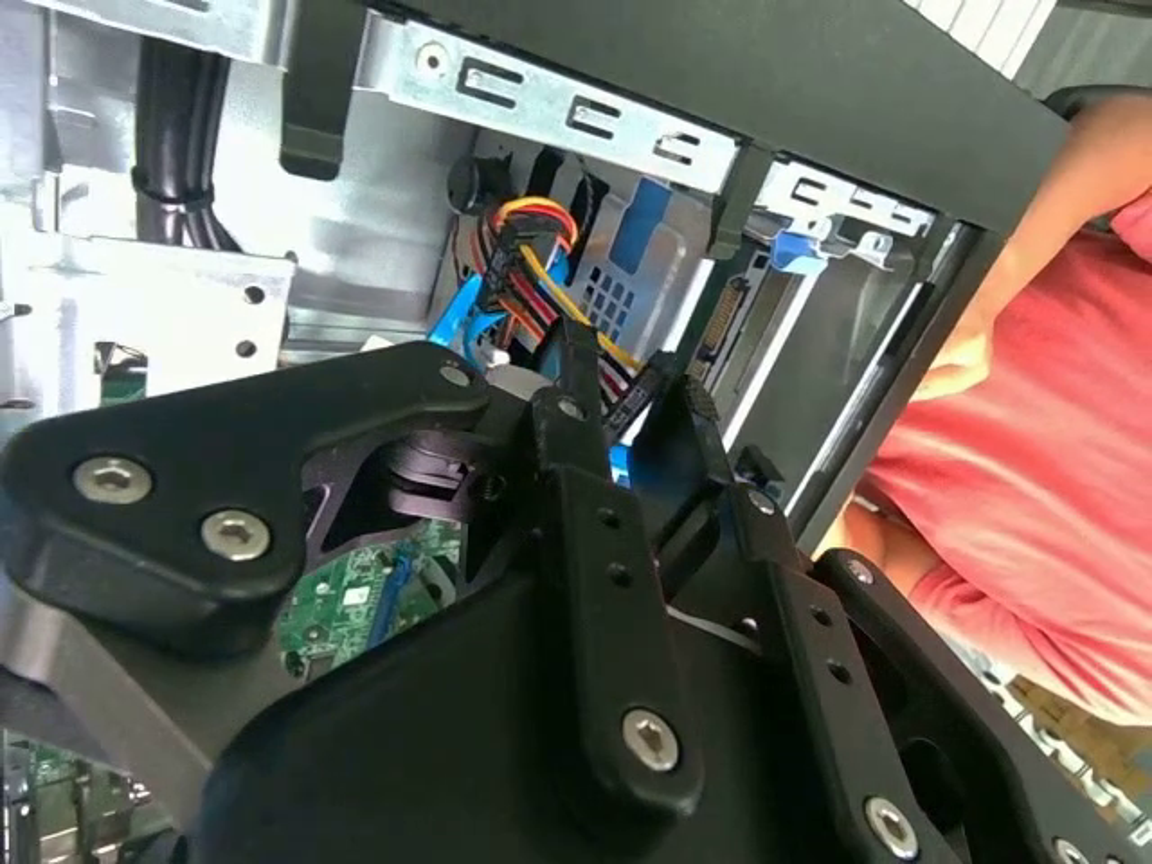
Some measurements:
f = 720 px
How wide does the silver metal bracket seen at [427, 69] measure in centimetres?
1.1 centimeters.
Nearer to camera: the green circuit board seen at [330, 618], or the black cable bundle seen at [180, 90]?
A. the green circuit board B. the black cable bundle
B
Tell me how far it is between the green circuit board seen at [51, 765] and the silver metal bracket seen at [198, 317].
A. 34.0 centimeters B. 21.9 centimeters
A
